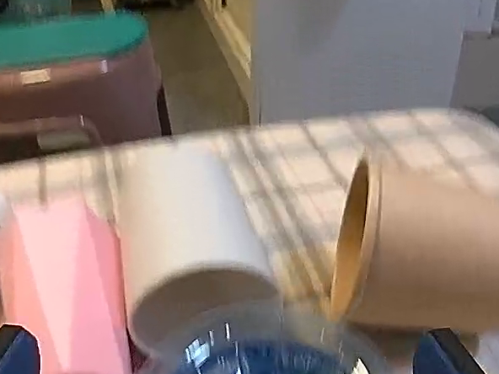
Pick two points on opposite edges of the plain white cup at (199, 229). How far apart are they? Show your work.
Actual span ≈ 6.5 cm
Endpoints: (122, 265), (245, 209)
Span in the image = sqrt((245 - 122)^2 + (265 - 209)^2) = 135 px
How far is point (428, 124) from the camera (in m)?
0.429
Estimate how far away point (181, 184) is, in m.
0.258
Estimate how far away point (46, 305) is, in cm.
21.1
